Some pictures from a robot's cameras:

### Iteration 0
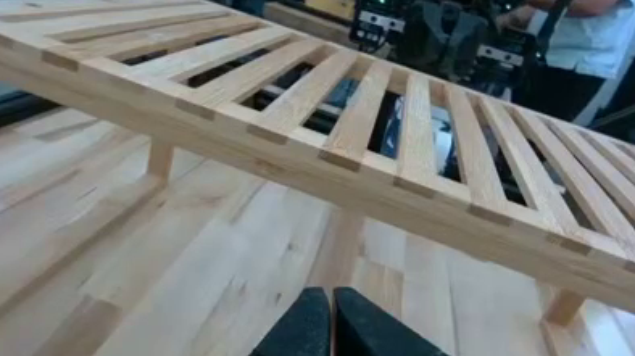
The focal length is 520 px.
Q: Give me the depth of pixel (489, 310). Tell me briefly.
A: The camera is 19.3 inches from pixel (489, 310).

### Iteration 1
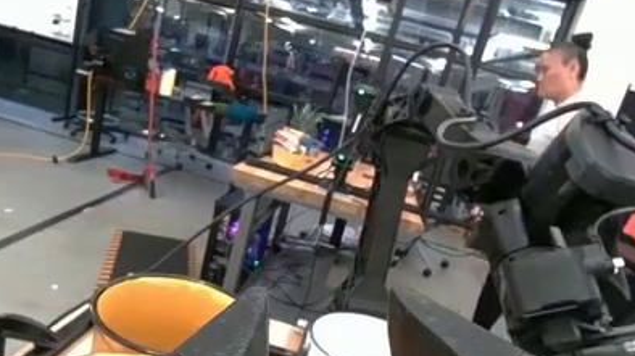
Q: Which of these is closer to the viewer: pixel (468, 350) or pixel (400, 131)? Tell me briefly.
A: Pixel (468, 350) is closest.
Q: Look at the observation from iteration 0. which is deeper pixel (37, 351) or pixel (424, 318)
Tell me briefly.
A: Pixel (424, 318) lies farther out.
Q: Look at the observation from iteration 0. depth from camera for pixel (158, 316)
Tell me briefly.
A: About 13.2 inches from the camera.
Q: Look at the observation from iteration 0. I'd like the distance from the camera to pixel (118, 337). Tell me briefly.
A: Depth: 12.0 inches.
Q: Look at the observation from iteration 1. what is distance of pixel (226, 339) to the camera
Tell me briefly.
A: Approximately 3.0 inches.
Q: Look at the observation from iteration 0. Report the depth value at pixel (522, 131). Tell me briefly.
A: Around 12.5 inches.
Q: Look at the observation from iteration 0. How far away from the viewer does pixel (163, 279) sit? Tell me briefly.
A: Estimated at 14.7 inches.
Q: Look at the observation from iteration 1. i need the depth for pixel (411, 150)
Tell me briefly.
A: I'd estimate 24.9 inches.
